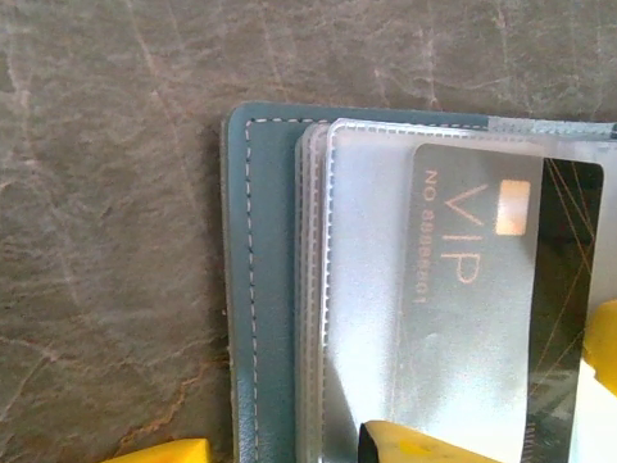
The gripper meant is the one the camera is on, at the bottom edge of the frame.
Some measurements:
How much reach is still needed along the approach axis to get level with the VIP card @ (506, 300)?

2.3 centimeters

left or right of the jaws: the VIP card @ (506, 300)

Right

